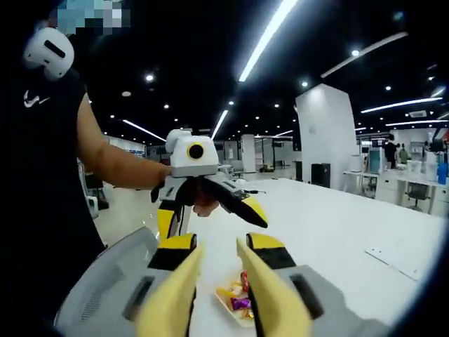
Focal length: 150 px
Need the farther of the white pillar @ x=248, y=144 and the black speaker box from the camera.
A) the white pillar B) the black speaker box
A
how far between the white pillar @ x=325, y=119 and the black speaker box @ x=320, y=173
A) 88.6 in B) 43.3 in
B
